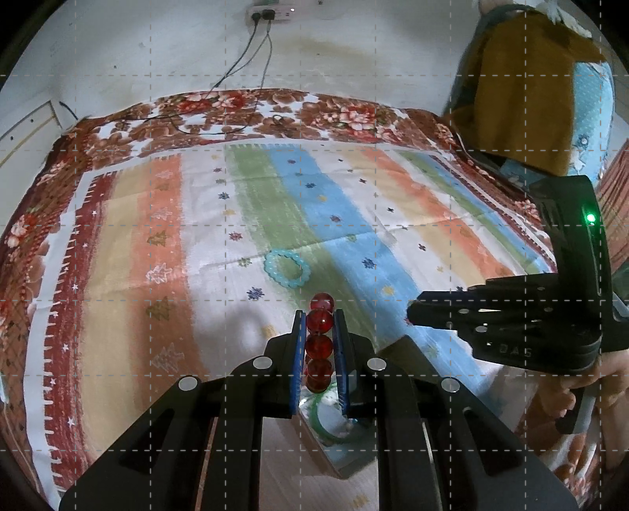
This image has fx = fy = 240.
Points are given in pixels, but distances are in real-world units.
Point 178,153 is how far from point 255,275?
Just about 449 millimetres.

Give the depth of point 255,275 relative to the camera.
Approximately 335 millimetres.

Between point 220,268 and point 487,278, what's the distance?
Estimated: 526 millimetres.

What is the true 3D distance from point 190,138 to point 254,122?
Estimated: 244 millimetres.

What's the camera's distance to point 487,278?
438 millimetres or so.

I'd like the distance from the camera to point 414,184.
Looks like 652 millimetres.

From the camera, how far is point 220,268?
The camera is 327 millimetres from point 220,268.

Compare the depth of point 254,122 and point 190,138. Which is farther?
Point 254,122.

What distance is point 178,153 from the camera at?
I'd estimate 515 millimetres.

